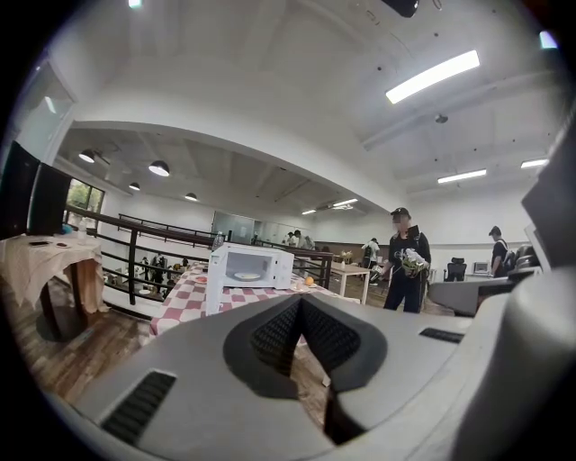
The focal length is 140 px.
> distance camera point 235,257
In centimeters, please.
83.6 cm
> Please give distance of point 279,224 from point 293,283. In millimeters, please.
4451 mm
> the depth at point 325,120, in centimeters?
210.7 cm
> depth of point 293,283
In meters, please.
1.061 m
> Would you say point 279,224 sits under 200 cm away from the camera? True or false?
false
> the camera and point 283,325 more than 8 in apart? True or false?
false
